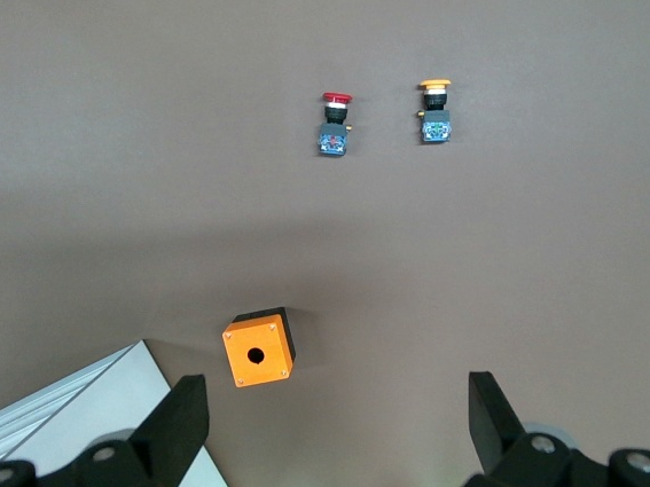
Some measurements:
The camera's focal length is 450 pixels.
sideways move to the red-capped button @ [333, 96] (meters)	left by 0.028
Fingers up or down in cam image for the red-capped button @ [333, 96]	up
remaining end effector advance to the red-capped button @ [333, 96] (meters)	0.415
